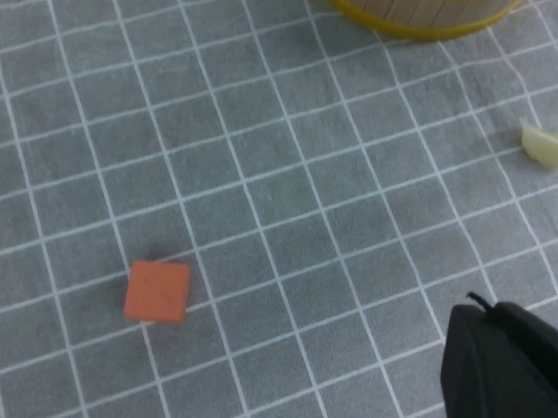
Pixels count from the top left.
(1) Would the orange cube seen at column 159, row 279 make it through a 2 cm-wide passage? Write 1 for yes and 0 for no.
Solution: 0
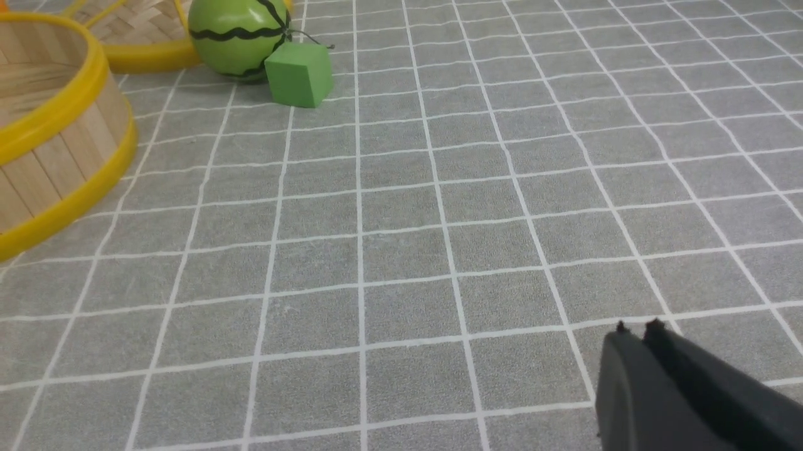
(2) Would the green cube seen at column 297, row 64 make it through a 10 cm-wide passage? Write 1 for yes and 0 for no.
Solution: 1
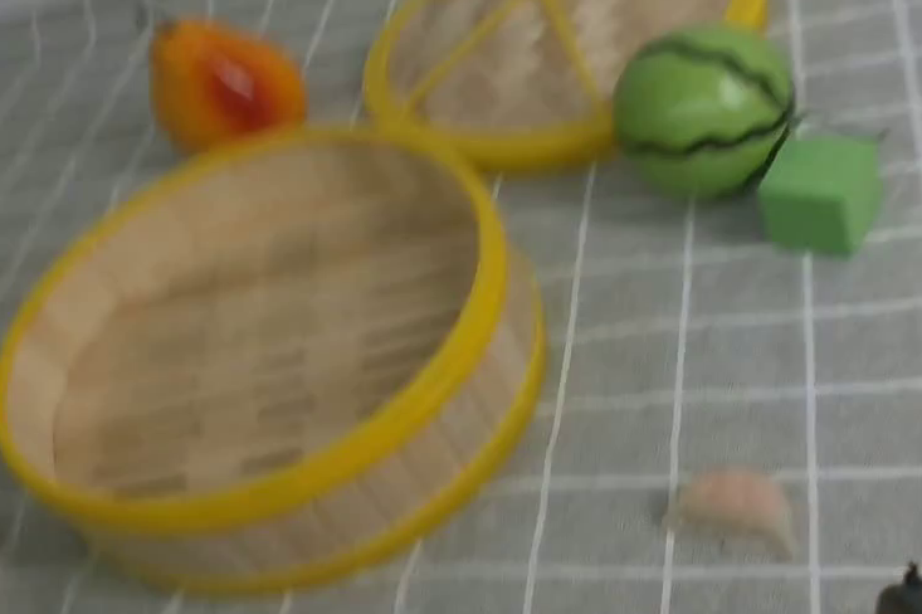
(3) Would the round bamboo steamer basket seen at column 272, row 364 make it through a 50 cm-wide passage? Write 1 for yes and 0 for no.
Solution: 1
